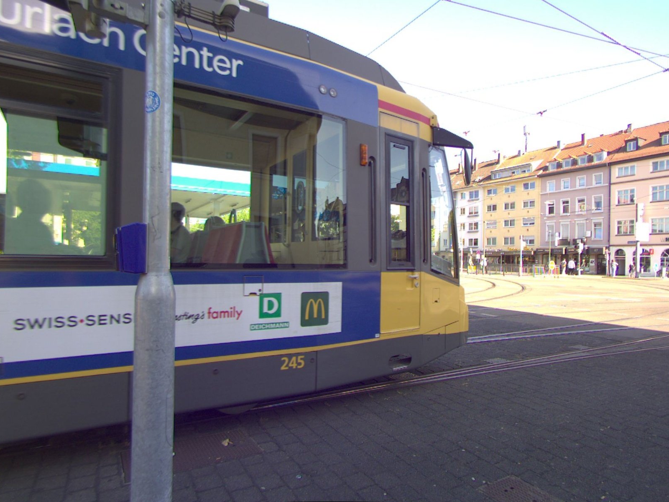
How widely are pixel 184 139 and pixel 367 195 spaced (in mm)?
2557

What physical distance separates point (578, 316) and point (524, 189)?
203 ft

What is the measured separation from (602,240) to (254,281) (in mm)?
63883

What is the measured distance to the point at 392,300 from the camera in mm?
3998

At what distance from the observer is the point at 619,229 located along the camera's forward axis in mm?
53727

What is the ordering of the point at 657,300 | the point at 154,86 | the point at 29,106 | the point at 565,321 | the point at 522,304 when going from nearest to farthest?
the point at 154,86 → the point at 29,106 → the point at 565,321 → the point at 522,304 → the point at 657,300

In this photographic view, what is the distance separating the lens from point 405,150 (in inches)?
177

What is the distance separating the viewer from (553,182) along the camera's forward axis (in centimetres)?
6143

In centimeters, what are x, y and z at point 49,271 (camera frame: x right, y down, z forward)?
(-171, 12, 248)

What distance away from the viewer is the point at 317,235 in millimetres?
3477

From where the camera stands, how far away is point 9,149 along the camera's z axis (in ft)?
7.89

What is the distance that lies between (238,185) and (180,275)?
2.85 meters

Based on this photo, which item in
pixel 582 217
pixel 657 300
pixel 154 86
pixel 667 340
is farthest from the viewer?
pixel 582 217

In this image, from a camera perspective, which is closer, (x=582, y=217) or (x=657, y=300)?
(x=657, y=300)

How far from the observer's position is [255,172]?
4.89 m

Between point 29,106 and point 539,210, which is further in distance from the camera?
point 539,210

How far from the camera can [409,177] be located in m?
4.56

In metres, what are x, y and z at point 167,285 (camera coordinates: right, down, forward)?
(-1.14, 0.23, 2.81)

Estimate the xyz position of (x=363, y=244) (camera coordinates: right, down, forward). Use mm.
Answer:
(307, -67, 4316)

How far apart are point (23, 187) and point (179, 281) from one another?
1032 mm

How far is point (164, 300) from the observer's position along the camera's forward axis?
2.80 metres

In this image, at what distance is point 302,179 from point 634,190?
62.4 meters

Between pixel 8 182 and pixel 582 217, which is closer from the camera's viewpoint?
pixel 8 182
